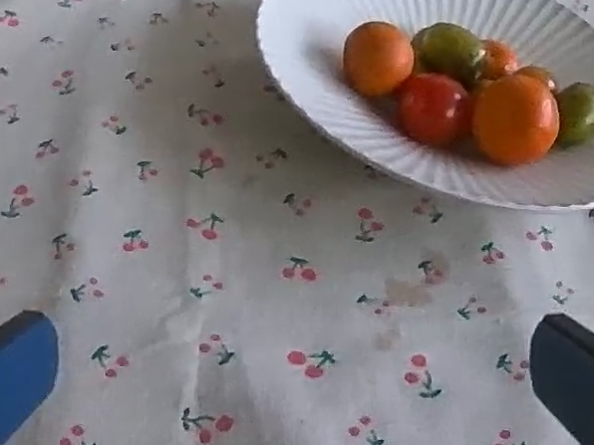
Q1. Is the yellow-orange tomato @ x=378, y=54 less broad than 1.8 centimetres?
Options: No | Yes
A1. No

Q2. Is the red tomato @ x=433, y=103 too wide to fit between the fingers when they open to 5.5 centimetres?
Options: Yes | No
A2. No

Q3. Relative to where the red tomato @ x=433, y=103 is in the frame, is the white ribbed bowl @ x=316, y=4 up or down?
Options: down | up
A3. up

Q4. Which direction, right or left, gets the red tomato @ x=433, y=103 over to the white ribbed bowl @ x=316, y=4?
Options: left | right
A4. left

